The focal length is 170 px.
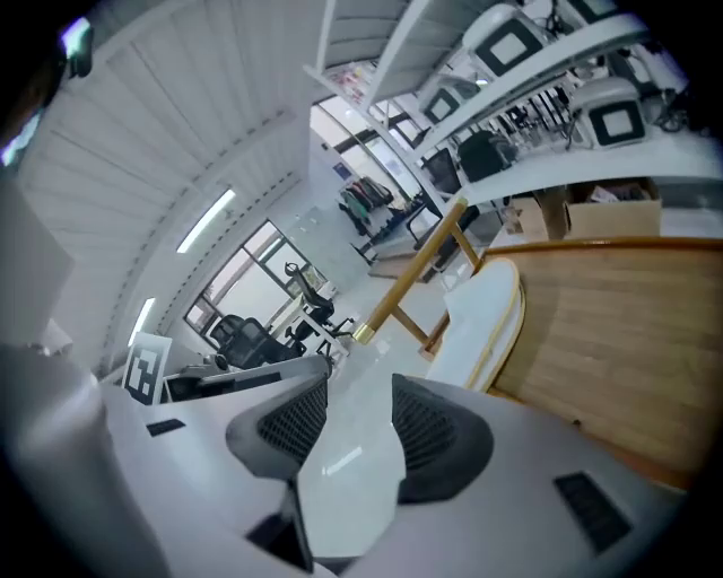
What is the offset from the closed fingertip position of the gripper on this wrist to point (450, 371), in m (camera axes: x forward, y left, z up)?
(0.103, -0.132, -0.058)

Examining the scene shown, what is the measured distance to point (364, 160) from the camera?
155.37 inches

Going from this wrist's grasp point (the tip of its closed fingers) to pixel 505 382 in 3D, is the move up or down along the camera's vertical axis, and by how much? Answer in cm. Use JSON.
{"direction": "down", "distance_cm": 6.4}

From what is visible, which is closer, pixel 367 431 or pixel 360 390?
pixel 367 431

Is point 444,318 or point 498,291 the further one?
point 444,318

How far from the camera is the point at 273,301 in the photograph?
393.4 centimetres

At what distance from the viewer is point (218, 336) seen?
3.701 feet

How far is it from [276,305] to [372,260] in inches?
101.34

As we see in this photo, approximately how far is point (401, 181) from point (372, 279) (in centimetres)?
337.3

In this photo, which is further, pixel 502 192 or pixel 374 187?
pixel 374 187

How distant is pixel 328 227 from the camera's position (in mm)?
3411

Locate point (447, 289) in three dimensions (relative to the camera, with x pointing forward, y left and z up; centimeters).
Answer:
(142.0, -78.1, 2.5)

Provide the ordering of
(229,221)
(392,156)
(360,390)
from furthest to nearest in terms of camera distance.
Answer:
(392,156) → (229,221) → (360,390)

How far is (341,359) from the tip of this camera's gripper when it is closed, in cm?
190.0

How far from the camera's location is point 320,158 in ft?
11.18

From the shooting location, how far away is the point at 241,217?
3.18 m

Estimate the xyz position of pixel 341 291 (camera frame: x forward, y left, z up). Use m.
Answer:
(3.737, 0.402, 0.012)

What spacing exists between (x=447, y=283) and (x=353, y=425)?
55.98 inches

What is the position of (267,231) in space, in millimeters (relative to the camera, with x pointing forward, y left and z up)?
(3661, 2210, 1443)

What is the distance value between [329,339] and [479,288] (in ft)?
5.44

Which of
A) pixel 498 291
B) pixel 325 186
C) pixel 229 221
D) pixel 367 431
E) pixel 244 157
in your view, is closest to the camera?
pixel 498 291

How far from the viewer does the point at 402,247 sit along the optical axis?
2.52 m

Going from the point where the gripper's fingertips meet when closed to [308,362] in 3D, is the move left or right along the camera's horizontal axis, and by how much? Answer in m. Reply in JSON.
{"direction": "left", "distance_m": 0.032}

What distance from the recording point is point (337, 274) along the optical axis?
3647 millimetres

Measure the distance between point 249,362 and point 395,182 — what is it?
5.18 meters

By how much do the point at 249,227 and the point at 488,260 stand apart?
4350 millimetres

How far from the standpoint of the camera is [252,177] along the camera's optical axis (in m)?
2.40
